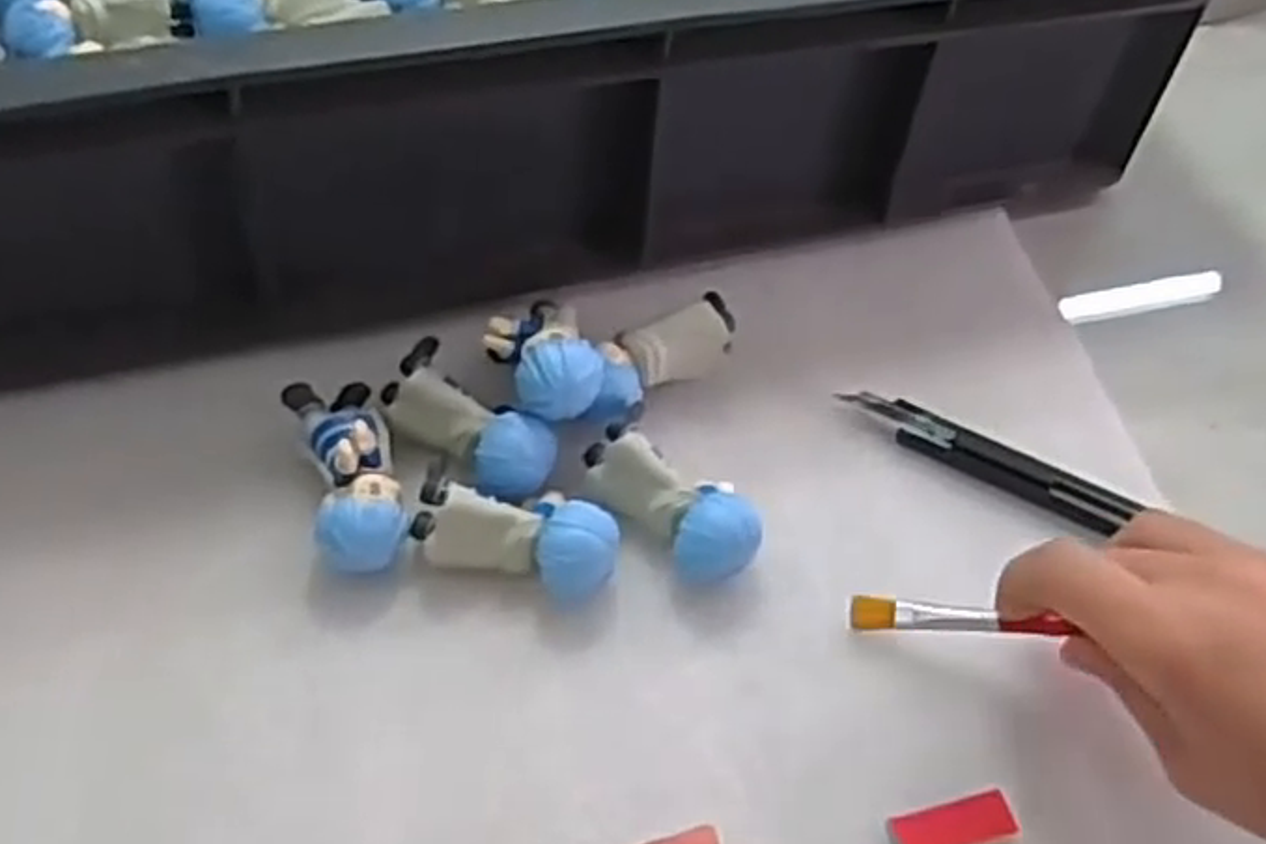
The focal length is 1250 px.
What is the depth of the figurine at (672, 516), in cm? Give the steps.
Opposite edges: (601, 437), (747, 570)
Physical span ≈ 6.3 cm
Apparent span = sqrt((747 - 601)^2 + (570 - 437)^2) = 197 px
Distance = focal length * physical span / apparent span = 1250 * 6.3 / 197 = 40.0 cm
